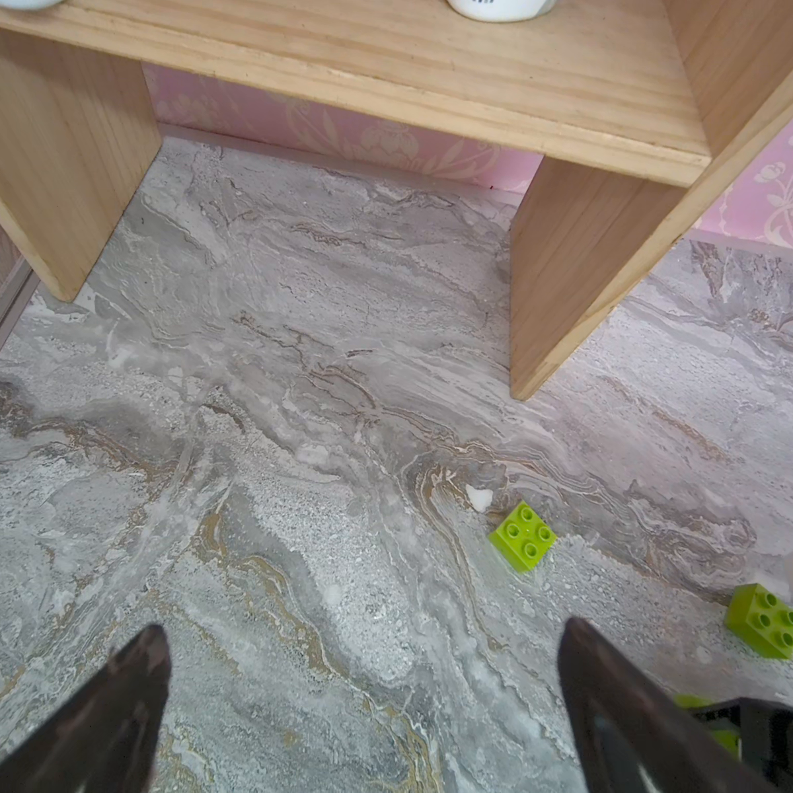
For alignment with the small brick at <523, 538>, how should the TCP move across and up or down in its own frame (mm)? 108 mm to the right, 137 mm down.
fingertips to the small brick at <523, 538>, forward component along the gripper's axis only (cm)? 16.9 cm.
